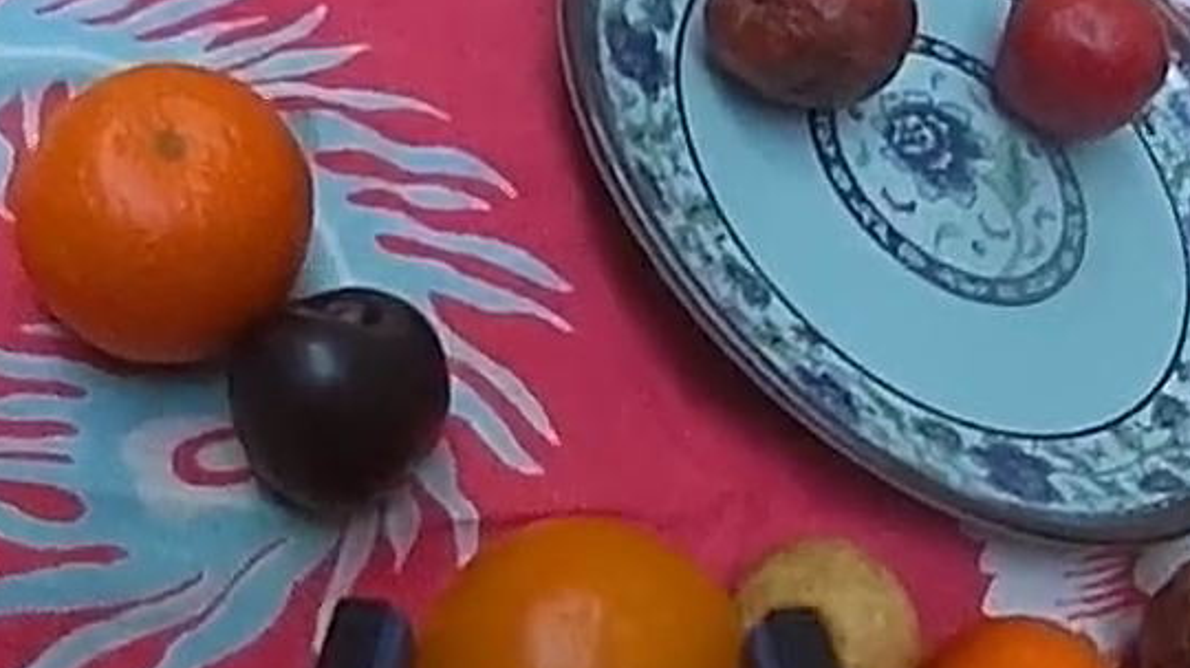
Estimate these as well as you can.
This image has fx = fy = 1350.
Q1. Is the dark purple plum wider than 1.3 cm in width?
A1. Yes.

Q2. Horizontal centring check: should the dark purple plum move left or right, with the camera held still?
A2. right

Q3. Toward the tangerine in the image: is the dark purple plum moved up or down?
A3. up

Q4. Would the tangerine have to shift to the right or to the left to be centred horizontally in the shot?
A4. right

